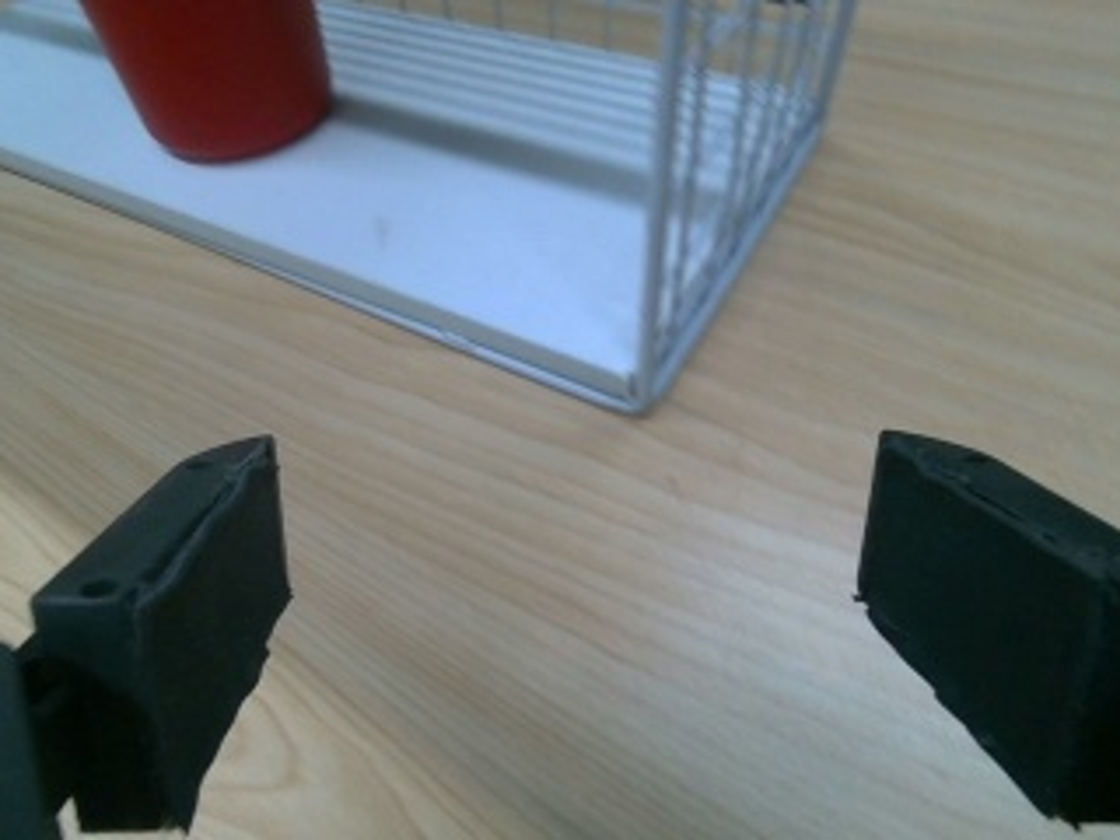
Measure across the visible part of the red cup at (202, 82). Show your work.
Physical span ≈ 7.0 cm
Endpoints: (124, 82), (330, 82)
Span in the image = 330 - 124 = 206 px
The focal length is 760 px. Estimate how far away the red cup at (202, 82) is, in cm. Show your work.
Depth = focal length × physical span / span in the image = 760 × 7.0 / 206 = 25.8 cm
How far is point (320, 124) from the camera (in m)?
0.285
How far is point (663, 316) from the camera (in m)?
0.214
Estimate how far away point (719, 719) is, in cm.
15.7
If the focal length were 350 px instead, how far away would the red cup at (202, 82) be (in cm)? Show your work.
Depth = focal length × physical span / span in the image = 350 × 7.0 / 206 = 11.9 cm
